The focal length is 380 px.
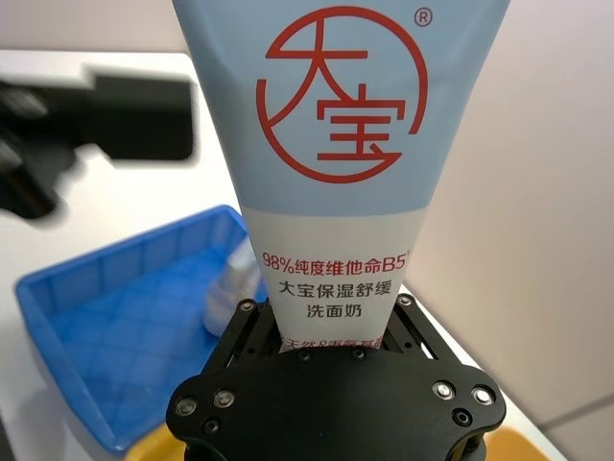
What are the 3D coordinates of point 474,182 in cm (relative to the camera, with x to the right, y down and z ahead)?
(20.3, -5.7, 45.9)

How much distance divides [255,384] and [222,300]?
0.257m

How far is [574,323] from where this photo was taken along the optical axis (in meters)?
0.417

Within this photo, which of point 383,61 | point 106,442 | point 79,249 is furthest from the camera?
point 79,249

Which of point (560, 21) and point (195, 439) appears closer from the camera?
point (195, 439)

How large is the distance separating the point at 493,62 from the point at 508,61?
16 mm

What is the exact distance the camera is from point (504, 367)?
0.501m

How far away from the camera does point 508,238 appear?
446 millimetres

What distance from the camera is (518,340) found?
18.66 inches

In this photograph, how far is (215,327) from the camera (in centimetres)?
40.5

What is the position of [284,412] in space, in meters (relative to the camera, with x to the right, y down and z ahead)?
(-0.007, 0.051, 0.106)

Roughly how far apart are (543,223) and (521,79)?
15.6 centimetres

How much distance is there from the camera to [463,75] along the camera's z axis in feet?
0.258

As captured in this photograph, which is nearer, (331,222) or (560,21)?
(331,222)

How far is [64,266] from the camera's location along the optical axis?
36.2cm

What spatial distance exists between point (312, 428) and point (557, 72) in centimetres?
41.6

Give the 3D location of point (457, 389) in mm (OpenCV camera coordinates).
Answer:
(44, 47, 111)

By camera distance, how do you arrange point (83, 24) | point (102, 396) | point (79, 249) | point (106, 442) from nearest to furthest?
point (106, 442)
point (102, 396)
point (79, 249)
point (83, 24)

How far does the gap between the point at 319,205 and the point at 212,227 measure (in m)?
0.401

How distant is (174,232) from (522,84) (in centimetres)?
41.4

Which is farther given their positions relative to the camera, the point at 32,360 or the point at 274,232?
the point at 32,360

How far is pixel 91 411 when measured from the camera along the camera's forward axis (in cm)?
28.1

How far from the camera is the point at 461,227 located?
48.8 cm
